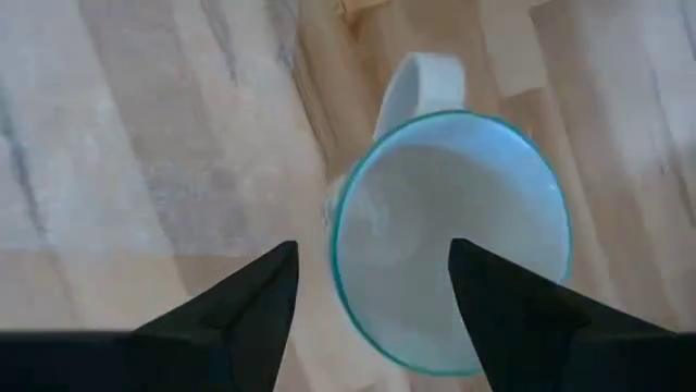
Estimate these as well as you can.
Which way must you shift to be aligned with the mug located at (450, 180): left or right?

right

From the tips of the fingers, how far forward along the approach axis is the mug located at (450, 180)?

approx. 32 millimeters

